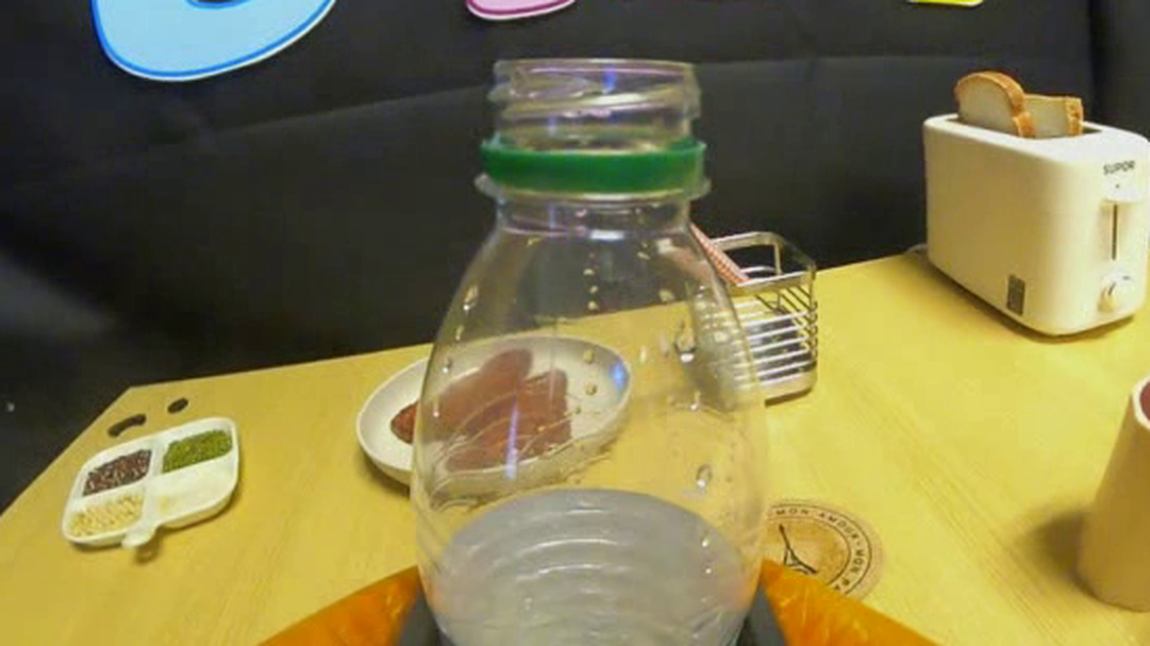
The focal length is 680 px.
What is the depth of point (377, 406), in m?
0.450
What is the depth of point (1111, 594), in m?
0.198
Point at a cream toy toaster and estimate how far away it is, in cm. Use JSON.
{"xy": [1033, 195], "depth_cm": 41.1}
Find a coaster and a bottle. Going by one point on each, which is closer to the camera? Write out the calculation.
Coaster: pixel (820, 540), depth ≈ 28.5 cm
Bottle: pixel (588, 404), depth ≈ 8.7 cm
Depths: 8.7 < 28.5
Answer: bottle
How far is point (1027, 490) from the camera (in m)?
0.288
